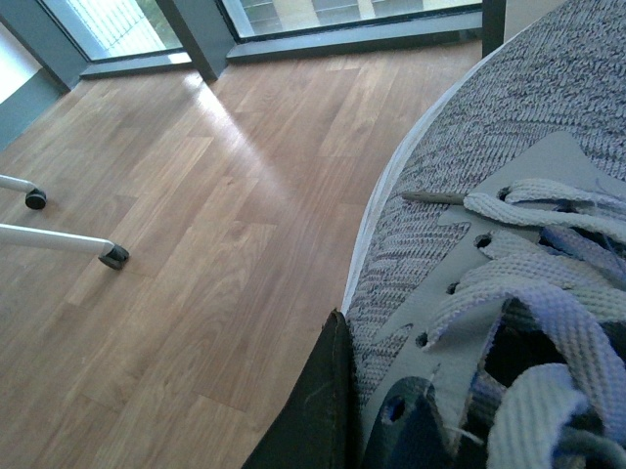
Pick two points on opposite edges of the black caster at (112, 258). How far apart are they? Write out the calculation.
Physical size ~ 5.3 cm
Opposite edges: (108, 266), (121, 247)
Size in pixels = sqrt((121 - 108)**2 + (266 - 247)**2) = 23 px
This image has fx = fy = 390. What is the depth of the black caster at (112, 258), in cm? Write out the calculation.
Depth = focal length * physical size / size in pixels = 390 * 5.3 / 23 = 89.9 cm
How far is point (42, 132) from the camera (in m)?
1.716
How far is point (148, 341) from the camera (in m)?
0.749
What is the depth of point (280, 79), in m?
1.240
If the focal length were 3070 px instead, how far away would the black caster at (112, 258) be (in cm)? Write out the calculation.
Depth = focal length * physical size / size in pixels = 3070 * 5.3 / 23 = 707.4 cm
